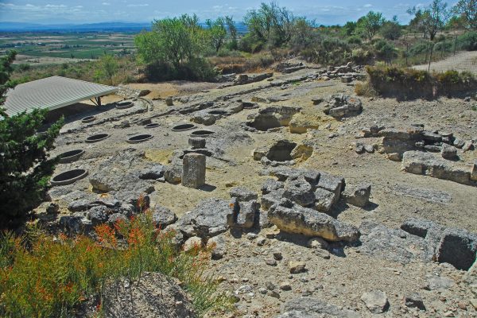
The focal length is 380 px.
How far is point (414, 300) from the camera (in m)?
6.004
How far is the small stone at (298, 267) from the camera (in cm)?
716.0
